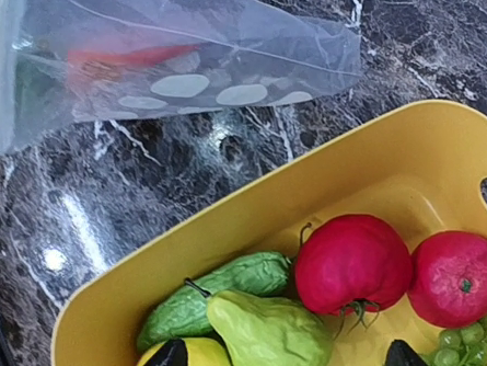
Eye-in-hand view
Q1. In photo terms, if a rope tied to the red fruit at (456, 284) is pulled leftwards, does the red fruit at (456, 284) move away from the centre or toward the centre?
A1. toward the centre

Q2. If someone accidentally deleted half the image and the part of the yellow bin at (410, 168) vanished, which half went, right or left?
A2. right

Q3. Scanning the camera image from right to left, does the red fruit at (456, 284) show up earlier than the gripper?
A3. yes

